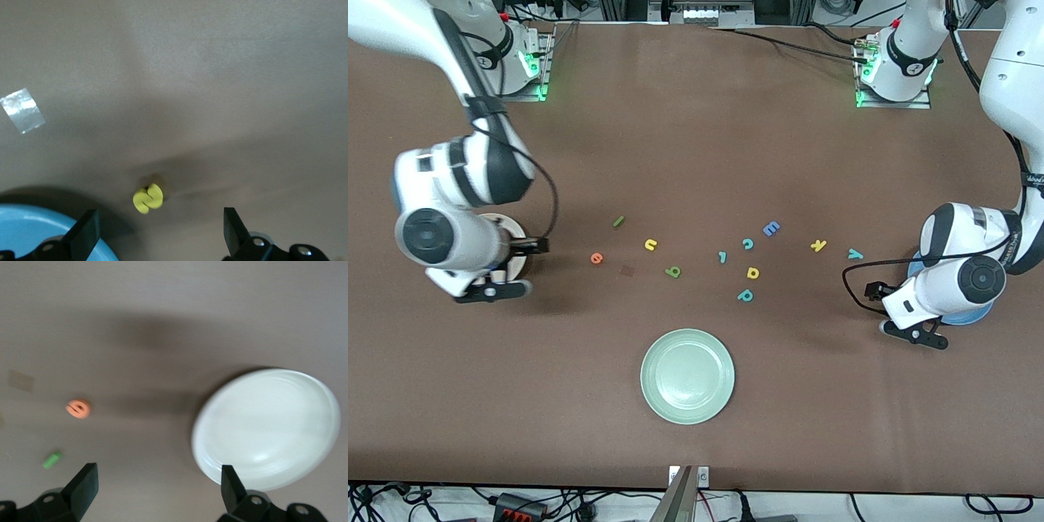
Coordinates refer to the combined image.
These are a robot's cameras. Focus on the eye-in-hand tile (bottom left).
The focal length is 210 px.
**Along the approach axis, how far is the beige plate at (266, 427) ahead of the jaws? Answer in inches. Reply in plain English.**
Measured along the approach axis, the fingertips are short of the beige plate at (266, 427) by 6 in.

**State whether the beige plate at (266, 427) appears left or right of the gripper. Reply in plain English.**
The side of the gripper that the beige plate at (266, 427) is on is the right.

